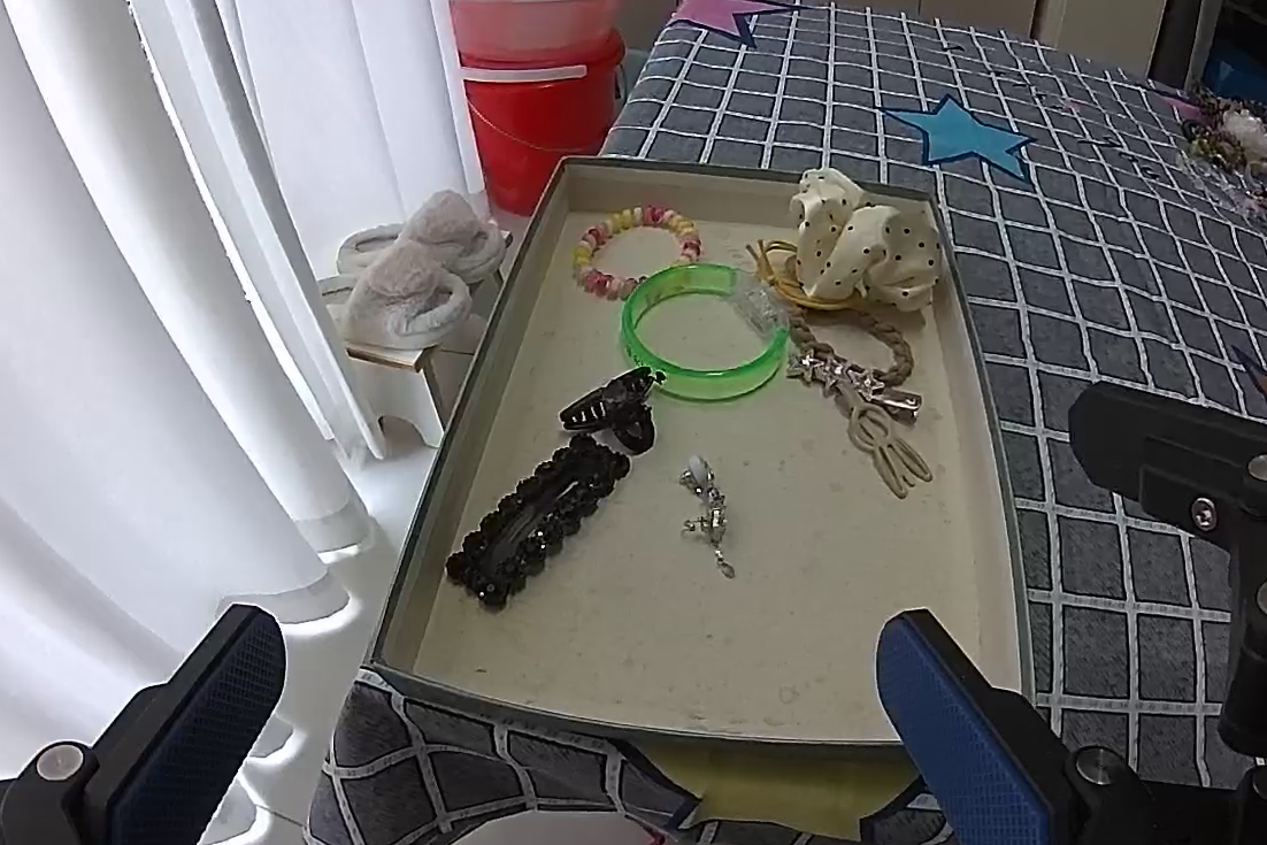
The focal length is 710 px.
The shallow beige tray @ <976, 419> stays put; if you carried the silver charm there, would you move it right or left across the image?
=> right
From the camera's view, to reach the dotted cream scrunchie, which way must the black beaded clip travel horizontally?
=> right
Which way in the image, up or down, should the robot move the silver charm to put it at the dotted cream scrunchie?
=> up
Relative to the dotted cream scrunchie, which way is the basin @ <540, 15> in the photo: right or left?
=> left
